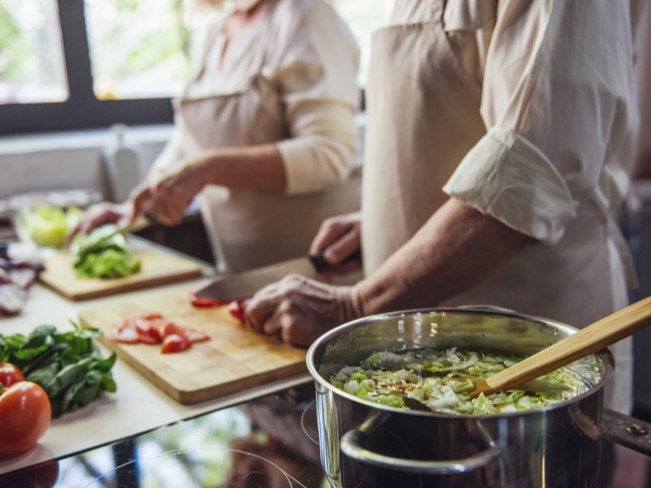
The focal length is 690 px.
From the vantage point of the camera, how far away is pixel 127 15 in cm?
313

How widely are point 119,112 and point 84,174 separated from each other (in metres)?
0.55

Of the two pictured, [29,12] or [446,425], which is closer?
[446,425]

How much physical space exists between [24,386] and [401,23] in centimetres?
78

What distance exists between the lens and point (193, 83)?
1950 mm

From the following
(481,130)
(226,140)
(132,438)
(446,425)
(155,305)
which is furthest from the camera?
(226,140)

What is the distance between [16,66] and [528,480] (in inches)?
114

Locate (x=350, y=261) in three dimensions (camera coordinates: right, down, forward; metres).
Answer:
(0.05, 0.04, 1.43)

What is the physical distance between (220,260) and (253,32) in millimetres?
679

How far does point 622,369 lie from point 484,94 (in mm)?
562

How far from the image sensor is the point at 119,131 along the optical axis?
8.37ft

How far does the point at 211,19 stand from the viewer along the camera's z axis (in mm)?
2116

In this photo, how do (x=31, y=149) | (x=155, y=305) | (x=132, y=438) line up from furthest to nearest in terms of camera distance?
(x=31, y=149) → (x=155, y=305) → (x=132, y=438)

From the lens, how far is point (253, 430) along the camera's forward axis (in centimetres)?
89

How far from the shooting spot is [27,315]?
1.52 meters

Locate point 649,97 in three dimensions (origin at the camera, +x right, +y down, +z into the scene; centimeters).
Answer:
(136, -62, 290)

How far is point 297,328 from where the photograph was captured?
1134mm

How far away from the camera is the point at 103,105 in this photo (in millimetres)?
3081

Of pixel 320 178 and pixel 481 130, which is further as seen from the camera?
pixel 320 178

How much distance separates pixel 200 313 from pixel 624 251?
2.74ft

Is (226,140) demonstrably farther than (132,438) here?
Yes

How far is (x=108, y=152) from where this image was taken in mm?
2694

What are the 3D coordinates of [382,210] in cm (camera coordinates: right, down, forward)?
(10, -6, 120)
